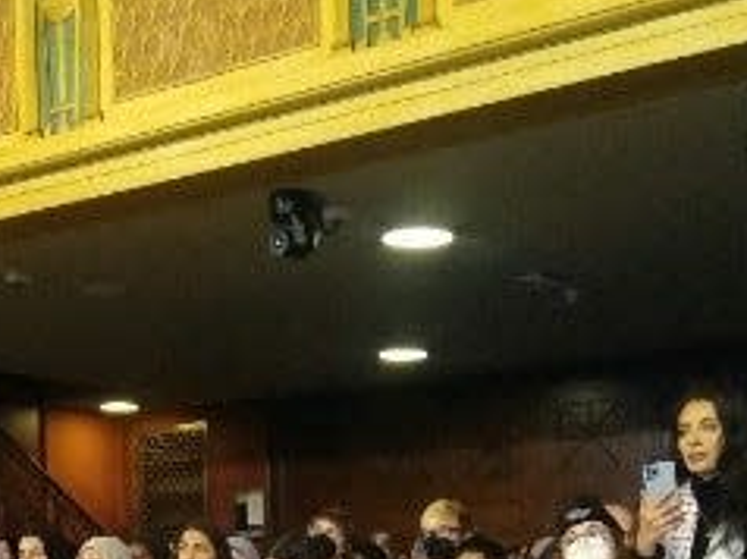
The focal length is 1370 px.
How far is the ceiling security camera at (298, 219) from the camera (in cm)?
566.4
